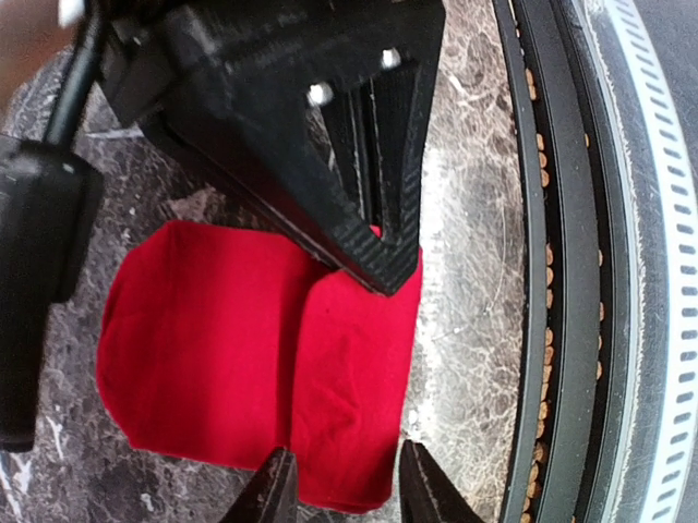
depth of the point at (507, 81)
Give it in centimeters.
Answer:
14.4 cm.
From this vantage point, how far off is the point at (576, 106), in centimeters?
Answer:
14.5 cm.
quick check: the point at (69, 352) or the point at (440, 497) closer to cam?
Answer:
The point at (440, 497).
Which is nearer in depth, the point at (644, 149) or the point at (228, 281)?
Answer:
The point at (228, 281).
the depth at the point at (498, 144), in centimeters?
Answer:
13.9 cm.
